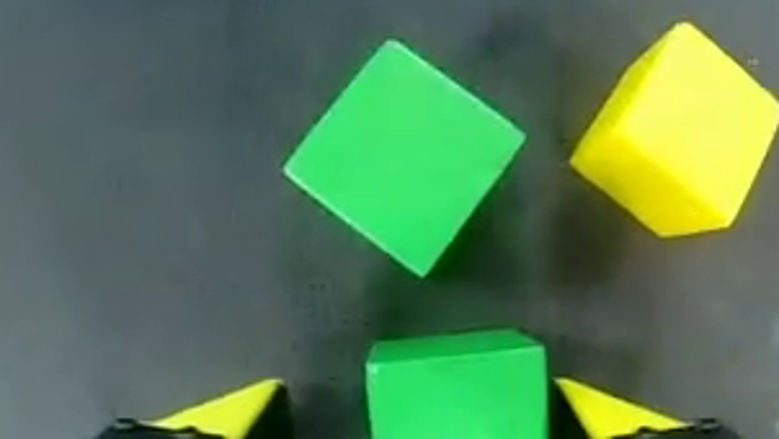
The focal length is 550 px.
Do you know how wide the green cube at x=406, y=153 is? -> About 2.8 cm.
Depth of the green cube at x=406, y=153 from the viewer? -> It's about 8.7 cm away.
